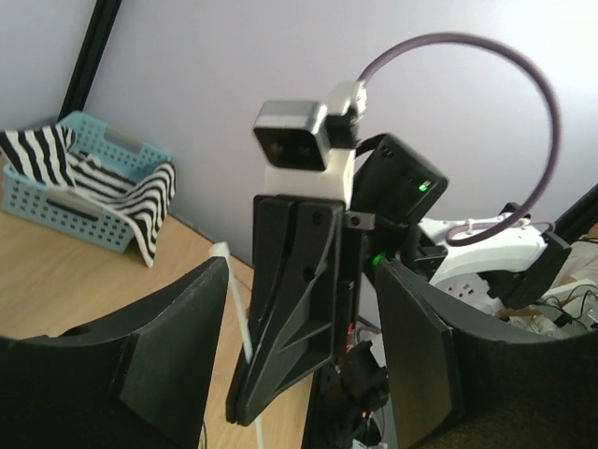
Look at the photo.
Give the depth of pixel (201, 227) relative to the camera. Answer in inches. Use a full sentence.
Measured from the camera, pixel (201, 227) is 35 in away.
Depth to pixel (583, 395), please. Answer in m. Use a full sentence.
The distance between the lens and pixel (583, 395) is 0.04 m.
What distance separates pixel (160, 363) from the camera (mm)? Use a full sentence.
From the viewpoint of this photo, pixel (160, 363) is 81 mm away.
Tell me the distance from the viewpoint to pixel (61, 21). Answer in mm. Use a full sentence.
Pixel (61, 21) has a depth from the camera of 663 mm.
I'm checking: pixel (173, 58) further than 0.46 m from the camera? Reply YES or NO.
YES
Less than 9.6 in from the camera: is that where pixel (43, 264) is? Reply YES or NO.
NO
